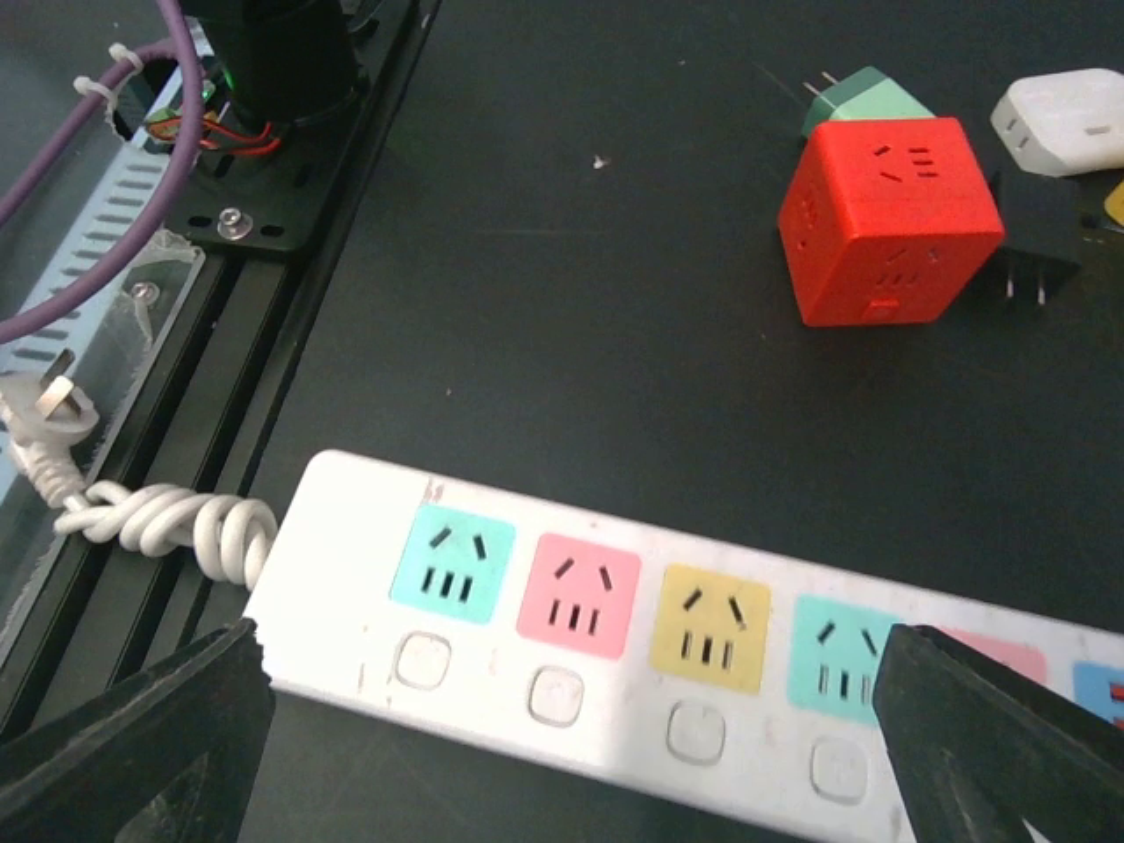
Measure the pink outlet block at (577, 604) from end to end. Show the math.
Actual size ≈ 3.4 cm
Opposite edges: (567, 648), (593, 544)
Size in the image = √((593 - 567)² + (648 - 544)²) = 107 px
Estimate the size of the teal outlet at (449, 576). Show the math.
Actual size ≈ 3.3 cm
Opposite edges: (438, 613), (468, 514)
Size in the image = √((468 - 438)² + (613 - 514)²) = 103 px
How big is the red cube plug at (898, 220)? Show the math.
Actual size ≈ 8.5 cm
Opposite edges: (780, 225), (998, 217)
Size in the image = √((998 - 780)² + (225 - 217)²) = 218 px
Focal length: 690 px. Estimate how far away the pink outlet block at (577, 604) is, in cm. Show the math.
Distance = focal length · actual size / size in the image = 690 · 3.4 / 107 = 21.9 cm
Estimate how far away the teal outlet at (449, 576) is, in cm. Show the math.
Distance = focal length · actual size / size in the image = 690 · 3.3 / 103 = 22.1 cm
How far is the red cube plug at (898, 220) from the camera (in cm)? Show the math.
Distance = focal length · actual size / size in the image = 690 · 8.5 / 218 = 26.9 cm
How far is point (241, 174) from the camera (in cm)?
32.4
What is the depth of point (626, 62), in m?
0.38
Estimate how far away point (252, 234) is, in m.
0.31
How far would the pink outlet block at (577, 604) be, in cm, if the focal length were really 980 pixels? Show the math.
Distance = focal length · actual size / size in the image = 980 · 3.4 / 107 = 31.1 cm
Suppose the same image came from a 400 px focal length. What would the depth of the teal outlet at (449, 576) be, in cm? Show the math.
Distance = focal length · actual size / size in the image = 400 · 3.3 / 103 = 12.8 cm
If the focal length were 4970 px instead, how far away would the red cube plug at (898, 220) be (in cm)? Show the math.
Distance = focal length · actual size / size in the image = 4970 · 8.5 / 218 = 193.8 cm
